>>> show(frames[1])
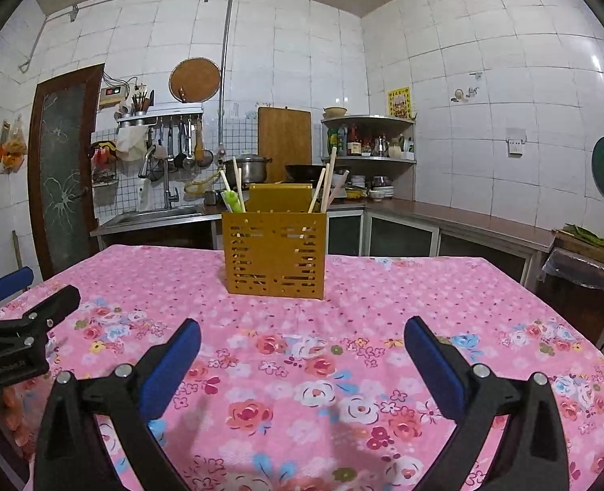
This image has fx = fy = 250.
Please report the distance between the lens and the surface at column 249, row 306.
about 34.0 centimeters
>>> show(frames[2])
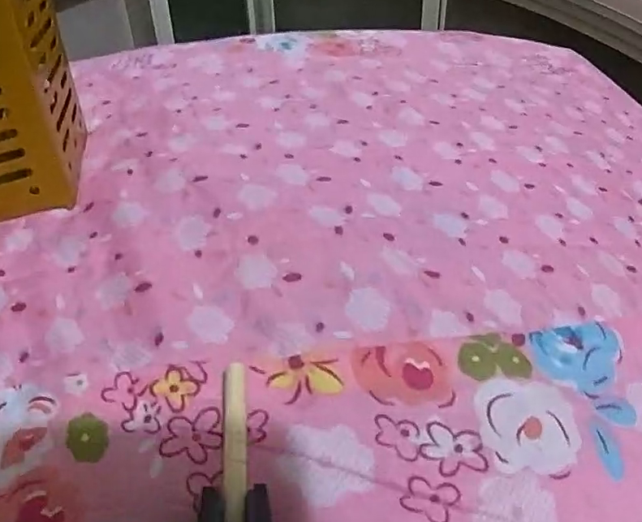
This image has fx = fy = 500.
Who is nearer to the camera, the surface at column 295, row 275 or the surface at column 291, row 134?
the surface at column 295, row 275
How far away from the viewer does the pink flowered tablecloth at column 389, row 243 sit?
about 19.1 centimeters
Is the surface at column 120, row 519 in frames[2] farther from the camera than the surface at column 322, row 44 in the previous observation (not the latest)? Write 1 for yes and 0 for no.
0
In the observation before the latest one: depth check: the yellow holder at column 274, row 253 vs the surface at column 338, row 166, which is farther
the surface at column 338, row 166
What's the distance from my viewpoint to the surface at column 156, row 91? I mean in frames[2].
about 28.2 centimeters
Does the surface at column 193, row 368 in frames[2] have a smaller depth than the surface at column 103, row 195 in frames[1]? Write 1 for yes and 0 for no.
1
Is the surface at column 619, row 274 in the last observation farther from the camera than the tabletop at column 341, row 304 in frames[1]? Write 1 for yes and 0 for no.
0
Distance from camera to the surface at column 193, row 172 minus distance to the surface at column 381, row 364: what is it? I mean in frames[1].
about 126.3 centimeters
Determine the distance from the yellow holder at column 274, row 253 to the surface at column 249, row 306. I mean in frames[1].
about 8.4 centimeters
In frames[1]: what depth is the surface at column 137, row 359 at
about 20.7 centimeters
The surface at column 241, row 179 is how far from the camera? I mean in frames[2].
about 21.5 centimeters
